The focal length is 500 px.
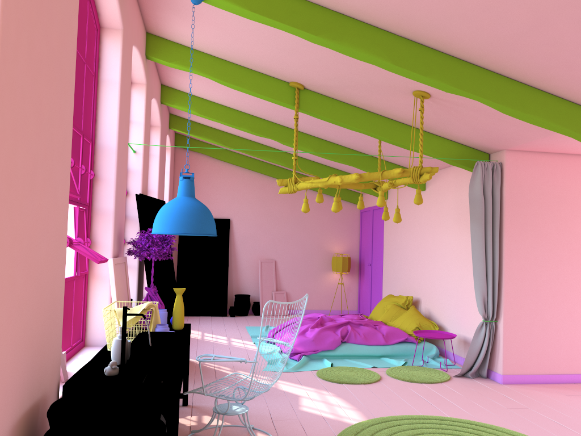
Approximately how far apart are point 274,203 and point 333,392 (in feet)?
22.2

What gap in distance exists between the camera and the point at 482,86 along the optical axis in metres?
4.49

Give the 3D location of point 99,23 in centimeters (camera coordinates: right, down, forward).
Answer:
(-168, -177, 444)

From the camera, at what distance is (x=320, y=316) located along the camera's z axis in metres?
8.51

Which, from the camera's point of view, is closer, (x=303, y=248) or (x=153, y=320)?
(x=153, y=320)

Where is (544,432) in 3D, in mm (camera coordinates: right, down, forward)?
(2324, 1908, 4595)

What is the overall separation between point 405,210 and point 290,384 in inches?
184

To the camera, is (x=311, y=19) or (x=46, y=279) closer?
(x=46, y=279)

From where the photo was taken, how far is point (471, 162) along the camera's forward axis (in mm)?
6641

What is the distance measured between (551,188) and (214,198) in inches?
289

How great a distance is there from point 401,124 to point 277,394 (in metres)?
3.66

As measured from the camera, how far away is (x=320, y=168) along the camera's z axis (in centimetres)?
1024

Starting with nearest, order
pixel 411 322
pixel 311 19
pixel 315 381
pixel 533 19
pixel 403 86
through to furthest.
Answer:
1. pixel 533 19
2. pixel 311 19
3. pixel 403 86
4. pixel 315 381
5. pixel 411 322

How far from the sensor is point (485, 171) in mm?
6397

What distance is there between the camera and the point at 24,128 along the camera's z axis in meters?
2.20

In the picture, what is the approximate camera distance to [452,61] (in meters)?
4.45

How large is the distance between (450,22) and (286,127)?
4.53m

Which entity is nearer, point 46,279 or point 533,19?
point 46,279

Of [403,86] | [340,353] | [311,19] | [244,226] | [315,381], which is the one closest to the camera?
[311,19]

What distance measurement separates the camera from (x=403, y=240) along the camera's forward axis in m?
9.53

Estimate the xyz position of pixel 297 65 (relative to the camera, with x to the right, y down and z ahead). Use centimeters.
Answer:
(8, -178, 566)

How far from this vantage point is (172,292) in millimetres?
6851

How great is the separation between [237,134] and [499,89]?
6146 millimetres
